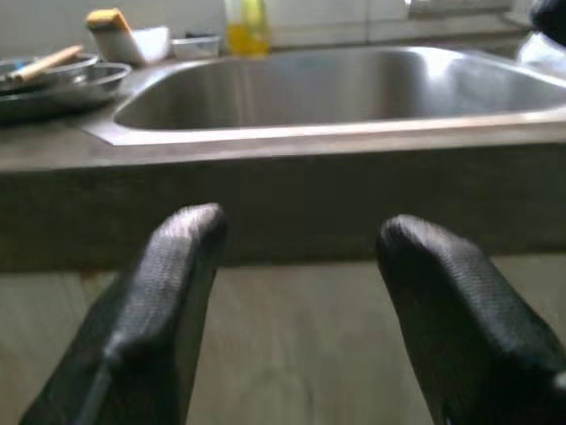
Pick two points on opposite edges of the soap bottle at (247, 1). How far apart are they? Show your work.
True size: about 6.8 cm
Edge pixels: (224, 3), (263, 0)
Apparent size = sqrt((263 - 224)^2 + (3 - 0)^2) = 39 px
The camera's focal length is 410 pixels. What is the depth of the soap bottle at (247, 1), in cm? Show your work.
Distance = focal length * true size / apparent size = 410 * 6.8 / 39 = 71.5 cm
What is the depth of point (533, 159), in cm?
24.4
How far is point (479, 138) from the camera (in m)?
0.252
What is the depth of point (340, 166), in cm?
25.2
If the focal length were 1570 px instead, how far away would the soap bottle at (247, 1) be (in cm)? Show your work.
Distance = focal length * true size / apparent size = 1570 * 6.8 / 39 = 273.7 cm
